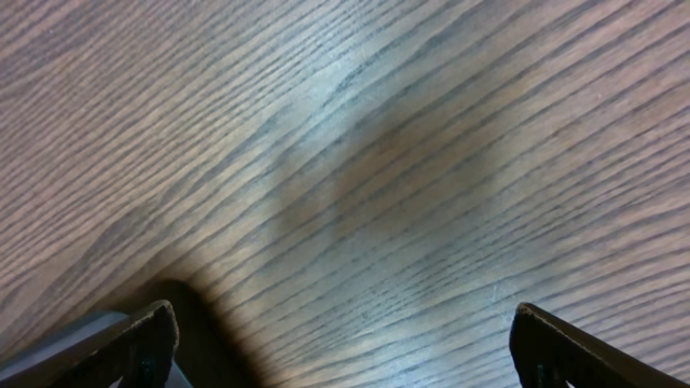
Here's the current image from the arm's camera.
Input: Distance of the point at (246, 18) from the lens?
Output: 0.157 m
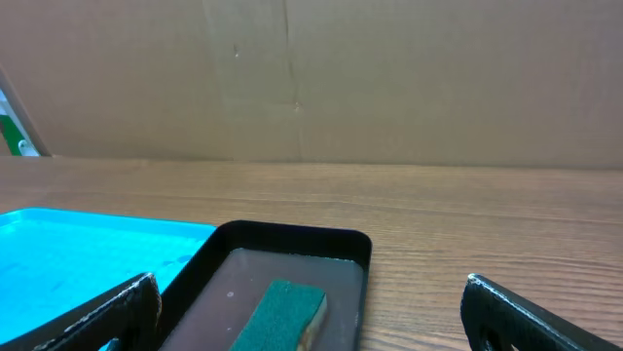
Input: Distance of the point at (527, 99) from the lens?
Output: 0.511 m
